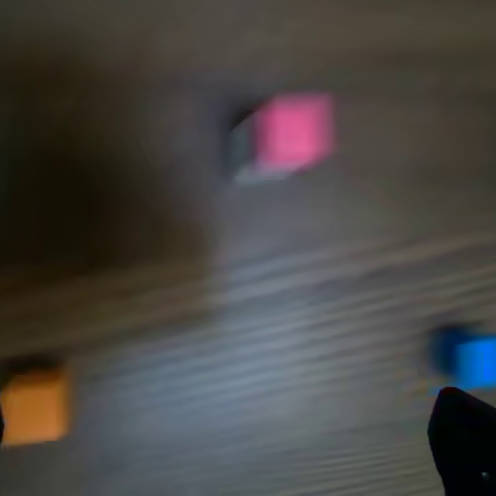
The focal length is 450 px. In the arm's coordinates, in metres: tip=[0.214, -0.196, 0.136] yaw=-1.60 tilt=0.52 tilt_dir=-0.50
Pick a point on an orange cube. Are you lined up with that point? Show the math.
Orange cube: pixel (36, 404)
Spot straight below the gripper: (159, 312)
Gap right in the picture: about -0.057 m
Gap up in the picture: about -0.037 m
Picture right, in the arm's axes = (cos(yaw), sin(yaw)) = (cos(-1.60), sin(-1.60)) = (-0.029, -1.000)
Picture up, in the arm's axes = (-sin(yaw), cos(yaw)) = (1.000, -0.029)
Move = gap right * picture right + gap up * picture up = -0.057 * (-0.029, -1.000) + (-0.037) * (1.000, -0.029) = (-0.035, 0.058) m
Goal = tip + move = (0.214, -0.196) + (-0.035, 0.058) = (0.179, -0.138) m
Distance to move = sqrt((-0.035)^2 + 0.058^2) = 0.068 m
Lined up (within 0.02 m)? 0.068 >= 0.02, so no
